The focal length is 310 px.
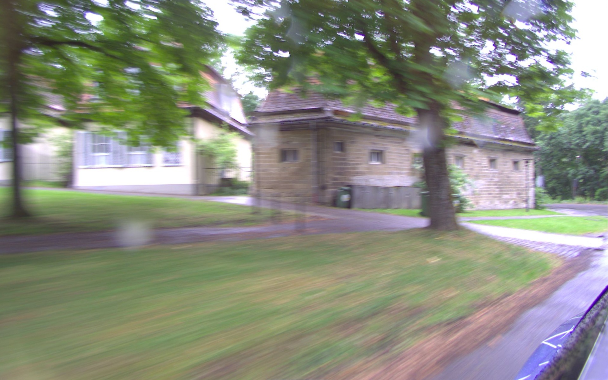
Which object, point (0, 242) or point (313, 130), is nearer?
point (0, 242)

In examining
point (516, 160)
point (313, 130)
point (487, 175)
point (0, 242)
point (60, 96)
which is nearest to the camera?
point (0, 242)

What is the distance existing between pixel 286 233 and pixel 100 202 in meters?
7.17

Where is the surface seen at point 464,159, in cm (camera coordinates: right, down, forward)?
(1048, -167, 2006)

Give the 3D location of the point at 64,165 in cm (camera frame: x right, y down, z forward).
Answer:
(-1291, -110, 1721)

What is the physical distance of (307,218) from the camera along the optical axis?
405 inches

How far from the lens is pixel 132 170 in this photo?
54.9 ft

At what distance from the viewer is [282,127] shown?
49.2 ft

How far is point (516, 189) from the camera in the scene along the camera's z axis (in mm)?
23371

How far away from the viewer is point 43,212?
8.70 meters

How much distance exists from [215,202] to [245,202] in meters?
1.45

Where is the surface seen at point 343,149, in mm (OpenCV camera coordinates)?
(2088, -1668, 14987)

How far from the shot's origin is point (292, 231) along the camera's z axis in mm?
7843

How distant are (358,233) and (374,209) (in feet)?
23.7

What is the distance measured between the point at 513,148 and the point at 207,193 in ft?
71.7

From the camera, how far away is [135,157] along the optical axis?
16.8 meters

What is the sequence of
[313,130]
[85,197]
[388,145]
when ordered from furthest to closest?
[388,145] → [313,130] → [85,197]

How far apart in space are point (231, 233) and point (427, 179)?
5.06 m

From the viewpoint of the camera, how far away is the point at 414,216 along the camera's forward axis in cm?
1285

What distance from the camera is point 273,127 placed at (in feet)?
49.7

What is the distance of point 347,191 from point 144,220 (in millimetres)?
8681

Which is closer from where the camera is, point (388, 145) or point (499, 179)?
point (388, 145)
